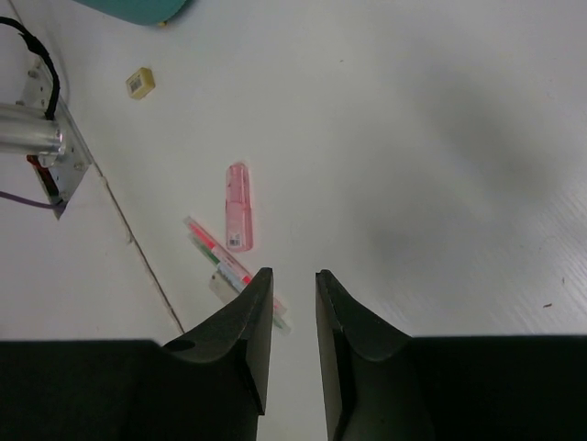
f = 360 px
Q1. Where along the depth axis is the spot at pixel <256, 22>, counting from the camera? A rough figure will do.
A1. The depth is 13 in.

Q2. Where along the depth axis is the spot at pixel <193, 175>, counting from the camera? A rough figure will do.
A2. The depth is 15 in.

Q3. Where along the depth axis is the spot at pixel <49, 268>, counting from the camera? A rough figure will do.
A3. The depth is 22 in.

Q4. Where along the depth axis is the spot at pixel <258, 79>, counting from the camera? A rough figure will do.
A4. The depth is 13 in.

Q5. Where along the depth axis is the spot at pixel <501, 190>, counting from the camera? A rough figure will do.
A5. The depth is 9 in.

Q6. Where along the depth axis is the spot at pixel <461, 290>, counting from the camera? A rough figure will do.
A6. The depth is 10 in.

